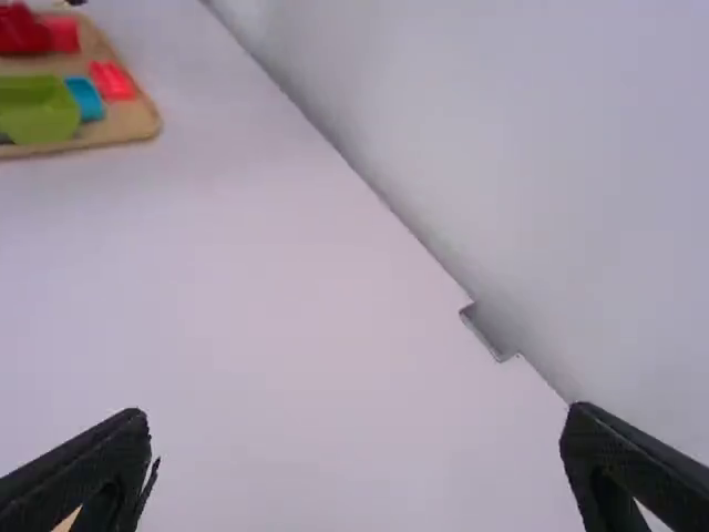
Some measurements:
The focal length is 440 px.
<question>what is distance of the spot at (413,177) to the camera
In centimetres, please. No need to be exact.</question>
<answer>Roughly 50 centimetres.</answer>
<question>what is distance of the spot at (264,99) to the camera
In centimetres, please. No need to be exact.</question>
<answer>Roughly 59 centimetres.</answer>
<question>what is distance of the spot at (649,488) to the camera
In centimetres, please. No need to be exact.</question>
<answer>Roughly 7 centimetres.</answer>
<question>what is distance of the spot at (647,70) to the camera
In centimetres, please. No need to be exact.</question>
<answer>Roughly 30 centimetres.</answer>
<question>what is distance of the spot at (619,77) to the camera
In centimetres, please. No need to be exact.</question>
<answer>Roughly 32 centimetres.</answer>
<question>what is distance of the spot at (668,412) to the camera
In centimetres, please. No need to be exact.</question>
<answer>Roughly 35 centimetres.</answer>
